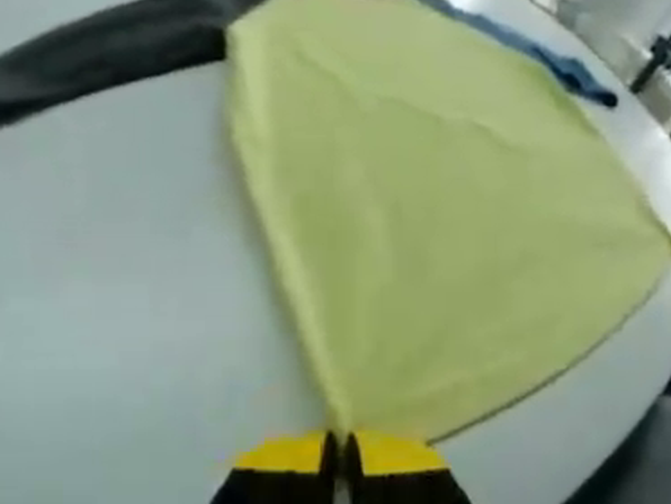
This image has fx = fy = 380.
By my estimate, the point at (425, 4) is 359 mm from the camera.
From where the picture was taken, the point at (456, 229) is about 179 mm away.
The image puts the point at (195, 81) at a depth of 195 mm.
